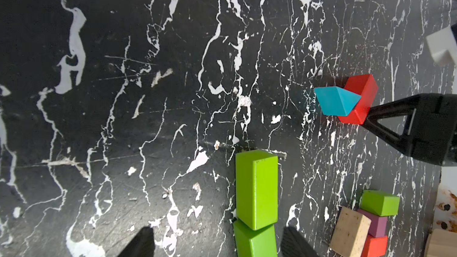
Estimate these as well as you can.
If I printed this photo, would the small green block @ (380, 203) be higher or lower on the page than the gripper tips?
higher
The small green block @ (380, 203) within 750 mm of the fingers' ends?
yes
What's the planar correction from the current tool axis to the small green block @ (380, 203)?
243 mm right, then 151 mm down
